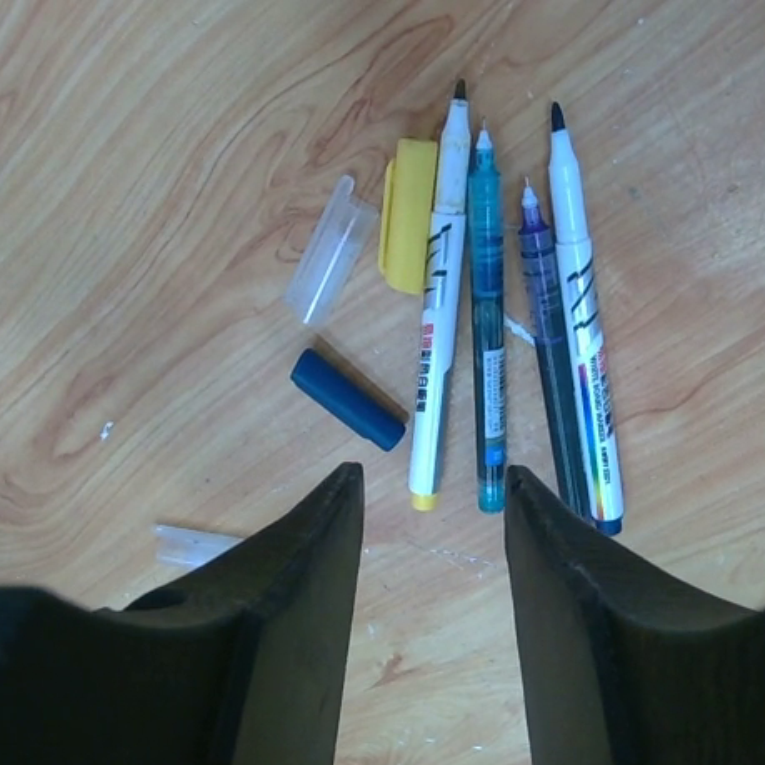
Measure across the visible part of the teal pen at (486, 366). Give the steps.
True span ≈ 12.0 cm
Edge pixels: (483, 125), (488, 512)
Span in the image = sqrt((488 - 483)^2 + (512 - 125)^2) = 387 px
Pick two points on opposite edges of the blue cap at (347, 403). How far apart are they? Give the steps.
True span ≈ 4.1 cm
Edge pixels: (297, 362), (397, 443)
Span in the image = sqrt((397 - 297)^2 + (443 - 362)^2) = 129 px
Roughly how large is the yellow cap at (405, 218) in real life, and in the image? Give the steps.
True span ≈ 4.1 cm
Edge pixels: (399, 291), (413, 140)
Span in the image = sqrt((413 - 399)^2 + (291 - 140)^2) = 152 px
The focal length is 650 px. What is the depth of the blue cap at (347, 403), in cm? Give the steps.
Depth = focal length * true span / span in the image = 650 * 4.1 / 129 = 20.7 cm
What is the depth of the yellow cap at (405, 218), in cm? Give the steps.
Depth = focal length * true span / span in the image = 650 * 4.1 / 152 = 17.5 cm
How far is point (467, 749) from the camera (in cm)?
28.7
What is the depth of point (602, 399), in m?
0.196
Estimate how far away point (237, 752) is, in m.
0.061
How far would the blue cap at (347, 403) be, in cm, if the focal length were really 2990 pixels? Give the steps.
Depth = focal length * true span / span in the image = 2990 * 4.1 / 129 = 95.0 cm
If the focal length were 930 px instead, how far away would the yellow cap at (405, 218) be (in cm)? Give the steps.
Depth = focal length * true span / span in the image = 930 * 4.1 / 152 = 25.1 cm
